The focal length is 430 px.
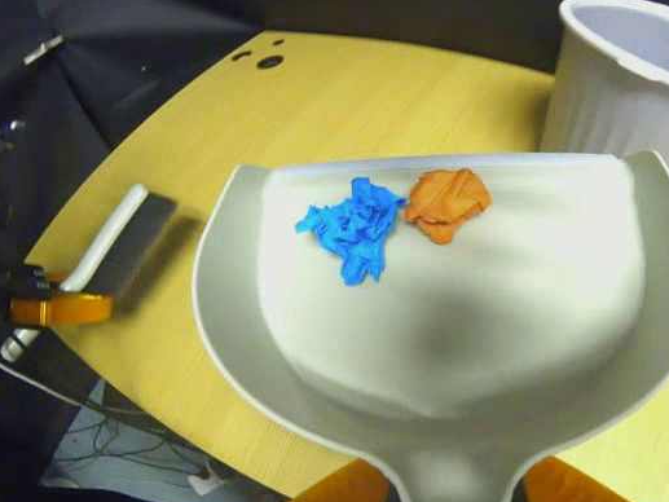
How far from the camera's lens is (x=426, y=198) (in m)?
0.16

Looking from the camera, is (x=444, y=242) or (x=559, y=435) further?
(x=444, y=242)

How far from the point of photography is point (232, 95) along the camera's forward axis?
1.535 ft

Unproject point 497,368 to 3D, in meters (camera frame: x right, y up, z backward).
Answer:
(0.056, -0.047, -0.132)

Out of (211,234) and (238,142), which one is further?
(238,142)

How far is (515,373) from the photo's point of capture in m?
0.13

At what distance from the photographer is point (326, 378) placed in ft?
0.49

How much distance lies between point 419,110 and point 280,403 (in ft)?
1.14

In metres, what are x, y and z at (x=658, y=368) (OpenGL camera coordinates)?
(0.095, -0.041, -0.092)

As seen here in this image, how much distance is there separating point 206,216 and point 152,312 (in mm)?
105

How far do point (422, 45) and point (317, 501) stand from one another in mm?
519

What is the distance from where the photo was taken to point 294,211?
0.19m

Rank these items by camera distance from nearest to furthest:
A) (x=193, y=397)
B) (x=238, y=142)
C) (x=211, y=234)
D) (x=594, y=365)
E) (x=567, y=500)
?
(x=567, y=500) → (x=594, y=365) → (x=211, y=234) → (x=193, y=397) → (x=238, y=142)

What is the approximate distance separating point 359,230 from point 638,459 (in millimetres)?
234

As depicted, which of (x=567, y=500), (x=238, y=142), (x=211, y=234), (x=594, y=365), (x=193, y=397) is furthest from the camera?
(x=238, y=142)

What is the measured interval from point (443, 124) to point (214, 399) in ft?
1.08

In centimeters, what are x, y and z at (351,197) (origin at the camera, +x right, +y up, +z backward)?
(0.7, 2.7, -18.2)

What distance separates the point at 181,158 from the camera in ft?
1.38

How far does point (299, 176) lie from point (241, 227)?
39 mm

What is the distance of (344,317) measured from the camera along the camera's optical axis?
16.0 centimetres

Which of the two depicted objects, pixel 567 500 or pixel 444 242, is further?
pixel 444 242

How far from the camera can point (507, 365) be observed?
0.13 m

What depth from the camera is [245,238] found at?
0.18m
